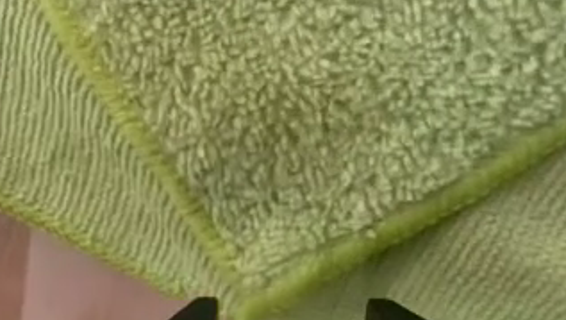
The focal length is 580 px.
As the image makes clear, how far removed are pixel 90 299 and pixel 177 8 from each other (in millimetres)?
69

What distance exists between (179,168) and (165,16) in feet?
0.092

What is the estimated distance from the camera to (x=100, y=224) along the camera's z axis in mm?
121

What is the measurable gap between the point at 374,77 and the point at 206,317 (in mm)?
50

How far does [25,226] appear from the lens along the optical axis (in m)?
0.131

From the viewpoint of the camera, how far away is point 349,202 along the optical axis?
0.109 metres

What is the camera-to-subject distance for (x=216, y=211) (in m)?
0.114

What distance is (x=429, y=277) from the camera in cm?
11.1

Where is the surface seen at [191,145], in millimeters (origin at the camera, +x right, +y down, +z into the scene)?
(-18, -3, 111)

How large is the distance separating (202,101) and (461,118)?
4.6cm

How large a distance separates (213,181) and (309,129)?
0.070 ft

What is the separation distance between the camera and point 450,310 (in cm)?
11.2

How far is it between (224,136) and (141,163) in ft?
0.062

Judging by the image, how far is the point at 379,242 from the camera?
0.109 meters

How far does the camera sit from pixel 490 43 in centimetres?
9.9

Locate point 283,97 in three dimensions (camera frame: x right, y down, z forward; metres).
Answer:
(0.000, -0.011, 0.107)

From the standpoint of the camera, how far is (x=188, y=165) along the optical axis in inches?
4.42

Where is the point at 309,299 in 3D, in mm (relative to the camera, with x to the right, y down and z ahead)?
(5, 28, 116)
